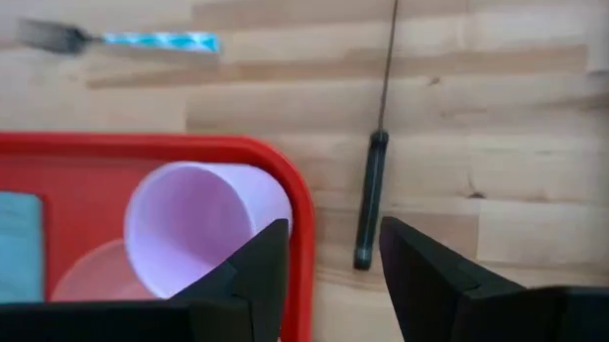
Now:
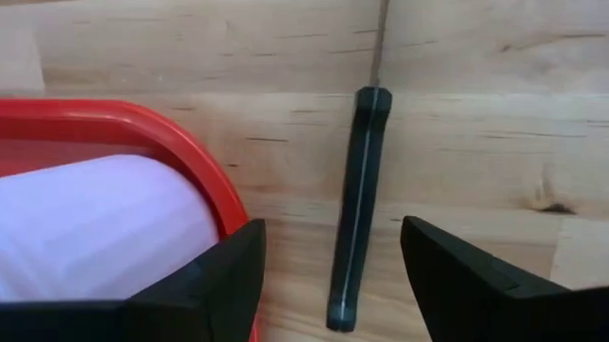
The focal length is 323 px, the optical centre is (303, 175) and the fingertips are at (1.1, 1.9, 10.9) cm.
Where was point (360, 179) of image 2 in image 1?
[373, 180]
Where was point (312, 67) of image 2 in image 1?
[346, 121]
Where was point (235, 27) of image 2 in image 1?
[303, 100]
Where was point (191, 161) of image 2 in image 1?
[285, 167]
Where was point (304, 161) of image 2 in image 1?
[341, 171]
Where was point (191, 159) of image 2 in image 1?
[285, 166]
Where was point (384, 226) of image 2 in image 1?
[387, 209]
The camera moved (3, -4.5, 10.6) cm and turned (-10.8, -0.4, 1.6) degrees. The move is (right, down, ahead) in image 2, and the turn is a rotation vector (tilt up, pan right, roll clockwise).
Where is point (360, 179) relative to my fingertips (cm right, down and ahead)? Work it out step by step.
In image 1: (373, 180)
Lens distortion: small
Without the rotation = (373, 180) rotated by (10.8, 0.4, -1.6) degrees = (376, 116)
Shift in y = 116 - 179 = -63 px
Pixels from centre = 116 - 175 = -59 px
Depth = (focal length × move down - pixels from centre × move ahead) / shift = (323 × (-4.5) - (-59) × 10.6) / (-63) = (-1453.5 - (-625.4)) / (-63) = -828.1 / (-63) = 13.1 cm
Right of the camera = (x - centre x) × depth / focal length = (360 - 303) × 13.1 / 323 = 2.3 cm
Down from the camera = (y - centre y) × depth / focal length = (179 - 175) × 13.1 / 323 = 0.2 cm
From the fingertips = (right, down, depth) - fingertips = (2.3, 0.2, 13.1) - (1.1, 1.9, 10.9) = (1.2, -1.7, 2.2) cm
Between the fingers? no
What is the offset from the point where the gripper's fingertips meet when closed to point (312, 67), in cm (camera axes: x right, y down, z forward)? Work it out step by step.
In image 1: (346, 121)
Lens distortion: small
Without the rotation = (346, 121) rotated by (10.8, 0.4, -1.6) degrees = (348, 54)
Shift in x = 348 - 312 = 36 px
Pixels from centre = 348 - 303 = 45 px
Depth = (focal length × move right - pixels from centre × move ahead) / shift = (323 × 3 - 45 × 10.6) / 36 = (969 - 477) / 36 = 492 / 36 = 13.7 cm
Right of the camera = (x - centre x) × depth / focal length = (312 - 303) × 13.7 / 323 = 0.4 cm
Down from the camera = (y - centre y) × depth / focal length = (67 - 175) × 13.7 / 323 = -4.6 cm
From the fingertips = (right, down, depth) - fingertips = (0.4, -4.6, 13.7) - (1.1, 1.9, 10.9) = (-0.7, -6.5, 2.8) cm
Between the fingers? no
